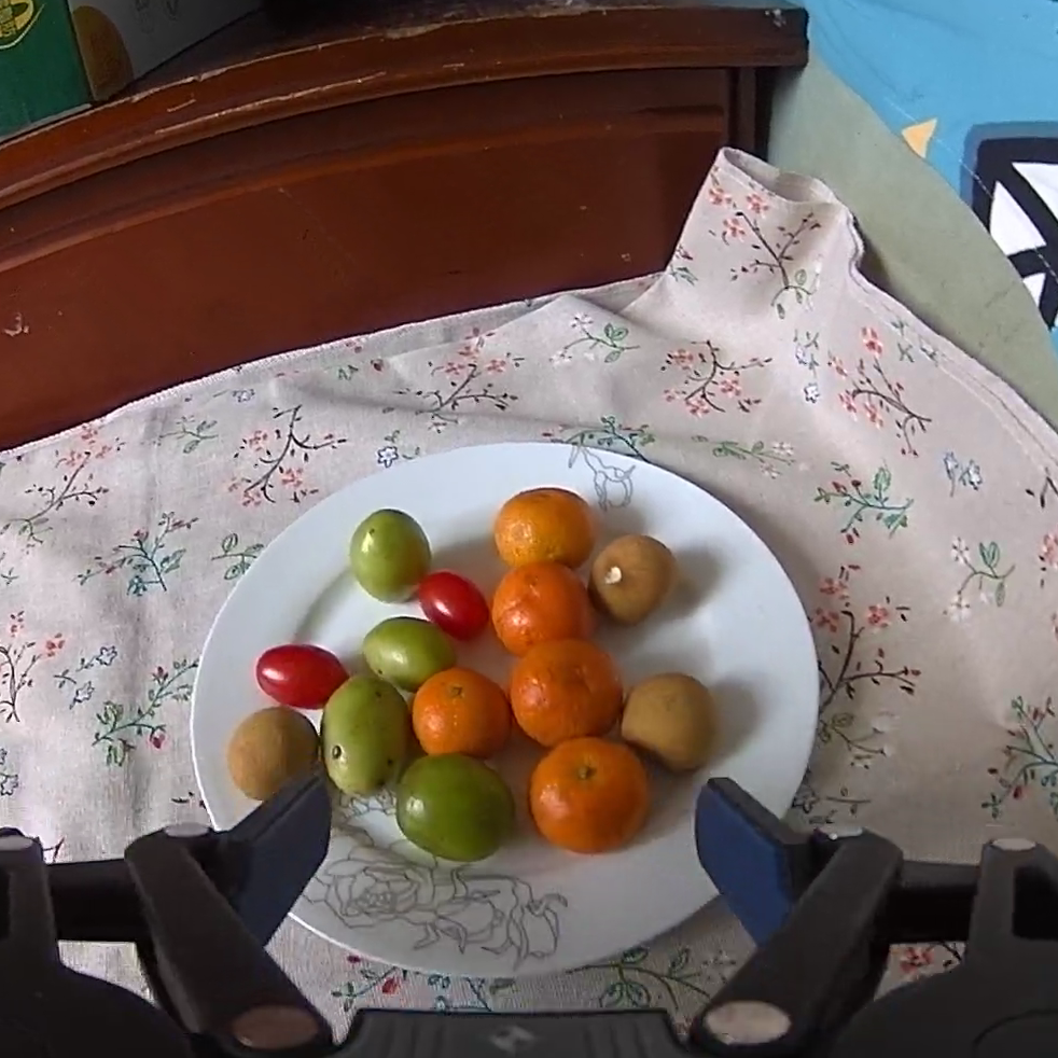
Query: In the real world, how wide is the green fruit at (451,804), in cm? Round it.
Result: It measures about 3 cm.
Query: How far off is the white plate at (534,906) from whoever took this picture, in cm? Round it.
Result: Depth: 21 cm.
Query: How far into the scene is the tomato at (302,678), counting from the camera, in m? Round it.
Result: 0.25 m.
